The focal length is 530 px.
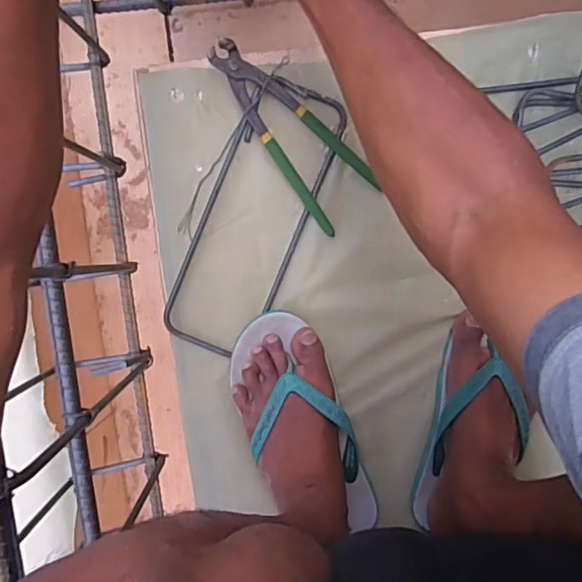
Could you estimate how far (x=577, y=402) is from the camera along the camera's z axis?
214 millimetres

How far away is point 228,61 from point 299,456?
1.315ft

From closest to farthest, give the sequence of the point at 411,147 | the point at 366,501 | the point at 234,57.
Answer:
the point at 411,147 → the point at 234,57 → the point at 366,501

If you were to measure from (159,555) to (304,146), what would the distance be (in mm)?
443

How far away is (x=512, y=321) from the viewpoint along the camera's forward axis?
9.96 inches

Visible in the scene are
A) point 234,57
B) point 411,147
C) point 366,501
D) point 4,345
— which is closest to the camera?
point 4,345

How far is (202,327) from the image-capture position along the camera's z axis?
0.58 metres

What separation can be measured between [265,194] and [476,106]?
285mm

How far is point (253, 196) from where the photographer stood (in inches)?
22.36

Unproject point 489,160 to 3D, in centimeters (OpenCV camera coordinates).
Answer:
(11.7, -7.7, 30.6)

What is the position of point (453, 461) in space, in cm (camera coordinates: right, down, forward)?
(16.5, 17.3, 53.3)

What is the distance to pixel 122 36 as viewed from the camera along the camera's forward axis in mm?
757

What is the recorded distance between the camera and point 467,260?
0.969ft

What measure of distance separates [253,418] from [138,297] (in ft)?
1.07

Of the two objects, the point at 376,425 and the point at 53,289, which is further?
the point at 376,425

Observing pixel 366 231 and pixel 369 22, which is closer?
pixel 369 22

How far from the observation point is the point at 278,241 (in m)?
0.58

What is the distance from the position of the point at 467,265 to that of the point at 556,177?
0.35 metres

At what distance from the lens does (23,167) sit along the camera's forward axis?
0.21 meters

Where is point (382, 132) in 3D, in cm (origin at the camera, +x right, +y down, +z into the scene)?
(6.1, -10.6, 35.0)

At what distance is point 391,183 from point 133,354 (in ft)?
1.02

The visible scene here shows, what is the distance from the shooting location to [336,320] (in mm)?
586
